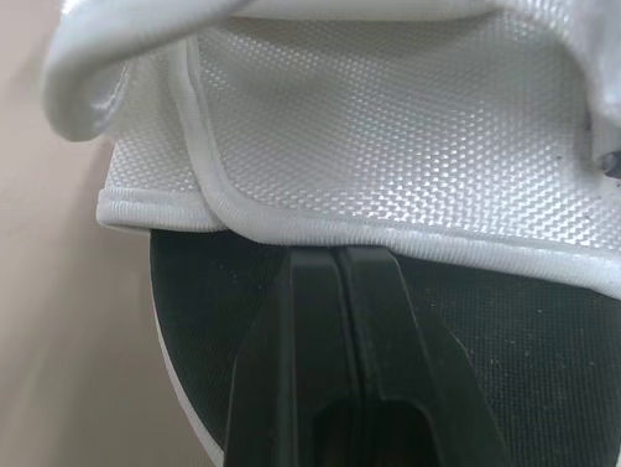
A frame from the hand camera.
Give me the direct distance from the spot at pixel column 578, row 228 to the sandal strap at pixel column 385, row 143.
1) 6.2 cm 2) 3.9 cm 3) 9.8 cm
2) 3.9 cm
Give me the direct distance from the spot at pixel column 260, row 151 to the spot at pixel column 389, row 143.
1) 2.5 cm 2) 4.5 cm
1) 2.5 cm
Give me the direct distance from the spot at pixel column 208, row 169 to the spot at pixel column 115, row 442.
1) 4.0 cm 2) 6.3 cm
2) 6.3 cm
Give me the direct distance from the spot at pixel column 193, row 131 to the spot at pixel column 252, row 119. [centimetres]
1.2 cm
